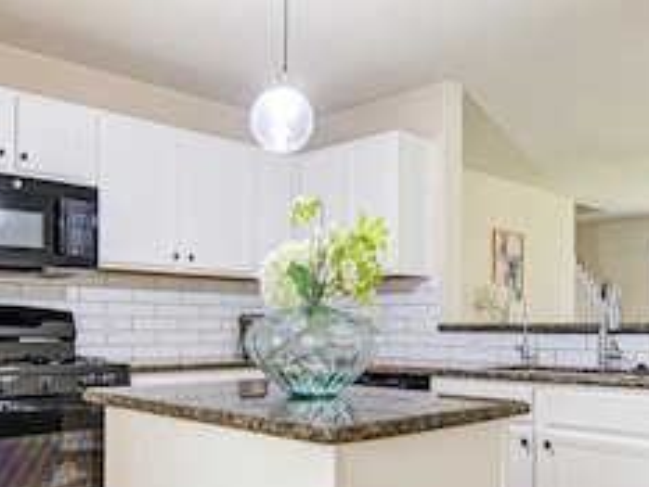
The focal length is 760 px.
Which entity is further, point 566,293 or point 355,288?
point 566,293

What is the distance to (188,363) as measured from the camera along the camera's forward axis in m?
4.05

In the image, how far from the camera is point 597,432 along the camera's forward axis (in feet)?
9.31

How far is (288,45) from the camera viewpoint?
12.6ft

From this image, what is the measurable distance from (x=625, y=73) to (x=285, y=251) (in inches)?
126

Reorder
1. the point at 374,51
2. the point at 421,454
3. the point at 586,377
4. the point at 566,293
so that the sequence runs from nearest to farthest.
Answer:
the point at 421,454
the point at 586,377
the point at 374,51
the point at 566,293

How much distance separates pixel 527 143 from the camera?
576 centimetres

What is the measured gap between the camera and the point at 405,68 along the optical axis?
13.8 feet

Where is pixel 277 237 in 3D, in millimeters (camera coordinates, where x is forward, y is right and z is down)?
(4501, -282, -15)

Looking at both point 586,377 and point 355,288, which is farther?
point 586,377

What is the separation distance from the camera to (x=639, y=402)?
8.92 ft

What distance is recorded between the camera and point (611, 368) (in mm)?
3268

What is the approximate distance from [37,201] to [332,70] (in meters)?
1.71

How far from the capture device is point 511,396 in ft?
10.1

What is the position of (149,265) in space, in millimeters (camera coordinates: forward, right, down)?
(3894, -901, 128)

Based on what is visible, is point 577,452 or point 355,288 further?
point 577,452

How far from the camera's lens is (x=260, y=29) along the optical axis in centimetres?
363

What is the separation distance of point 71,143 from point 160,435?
2.12 m

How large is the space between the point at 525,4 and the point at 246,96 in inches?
69.8

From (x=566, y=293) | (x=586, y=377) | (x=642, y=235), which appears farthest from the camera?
(x=642, y=235)

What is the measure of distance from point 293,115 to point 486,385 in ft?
4.59

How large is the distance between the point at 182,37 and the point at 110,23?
34 centimetres

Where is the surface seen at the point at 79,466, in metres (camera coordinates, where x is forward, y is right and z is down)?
(3.17, -1.05, 0.96)
